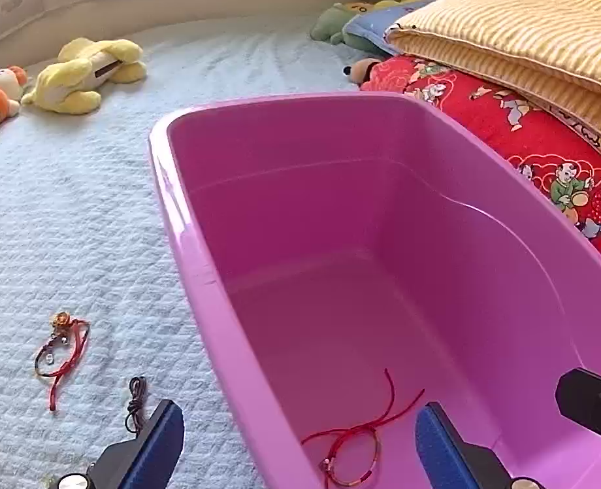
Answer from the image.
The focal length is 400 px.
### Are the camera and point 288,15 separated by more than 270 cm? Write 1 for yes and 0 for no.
0

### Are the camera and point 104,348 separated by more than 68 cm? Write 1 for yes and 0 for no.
0

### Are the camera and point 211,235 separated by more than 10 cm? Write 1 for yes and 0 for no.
1

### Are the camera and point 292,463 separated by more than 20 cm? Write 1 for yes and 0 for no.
0

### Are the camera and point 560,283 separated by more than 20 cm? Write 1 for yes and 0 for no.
1

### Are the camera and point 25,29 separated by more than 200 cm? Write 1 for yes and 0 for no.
0

